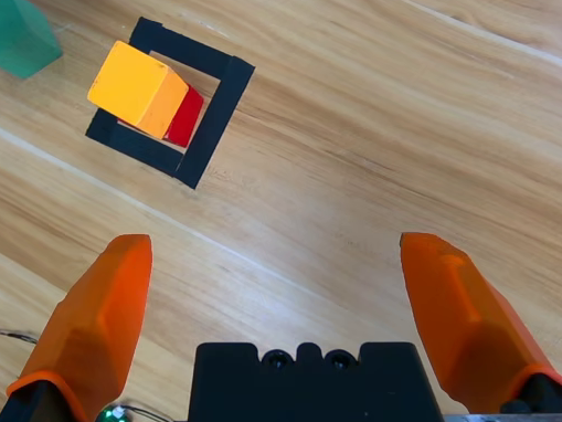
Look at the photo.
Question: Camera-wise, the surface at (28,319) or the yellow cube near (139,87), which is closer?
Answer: yellow cube near (139,87)

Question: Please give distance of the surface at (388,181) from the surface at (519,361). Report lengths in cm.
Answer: 22.8

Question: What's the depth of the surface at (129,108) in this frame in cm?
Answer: 25.1

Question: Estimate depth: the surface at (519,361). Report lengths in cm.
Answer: 9.2

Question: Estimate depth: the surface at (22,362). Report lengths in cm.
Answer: 33.5

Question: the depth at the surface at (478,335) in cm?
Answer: 10.1

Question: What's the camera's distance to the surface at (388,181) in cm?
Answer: 31.2

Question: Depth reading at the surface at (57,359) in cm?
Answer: 8.5

